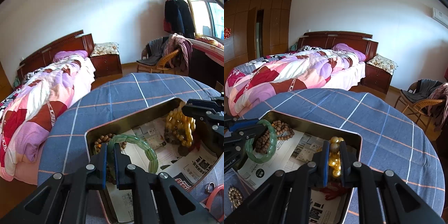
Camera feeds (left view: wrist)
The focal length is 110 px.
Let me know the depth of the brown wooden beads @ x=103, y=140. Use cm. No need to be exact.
18 centimeters
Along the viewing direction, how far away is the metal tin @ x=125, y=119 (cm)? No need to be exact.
18 centimeters
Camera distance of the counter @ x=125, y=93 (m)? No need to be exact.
0.30 meters
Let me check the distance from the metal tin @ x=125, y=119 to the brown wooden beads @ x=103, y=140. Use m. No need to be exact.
0.05 meters
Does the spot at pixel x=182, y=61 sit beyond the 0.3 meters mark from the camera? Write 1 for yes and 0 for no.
1
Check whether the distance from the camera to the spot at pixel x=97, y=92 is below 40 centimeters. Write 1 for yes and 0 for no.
1
